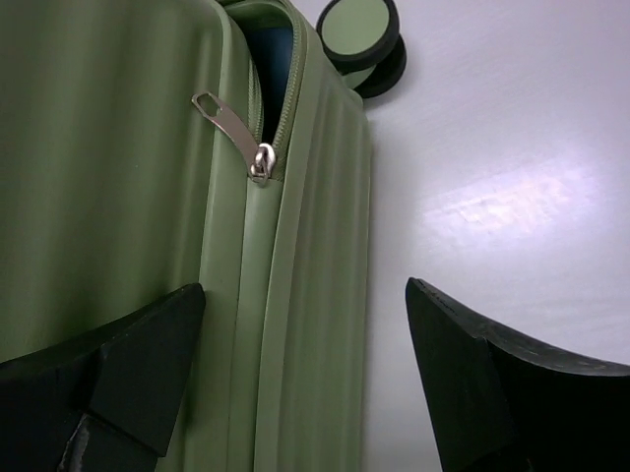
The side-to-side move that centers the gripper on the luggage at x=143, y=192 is 5.4 cm left.
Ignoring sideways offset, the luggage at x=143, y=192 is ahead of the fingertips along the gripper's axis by 1.6 cm.
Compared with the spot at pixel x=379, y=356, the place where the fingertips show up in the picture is higher.
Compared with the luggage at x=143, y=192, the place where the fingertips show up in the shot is lower.
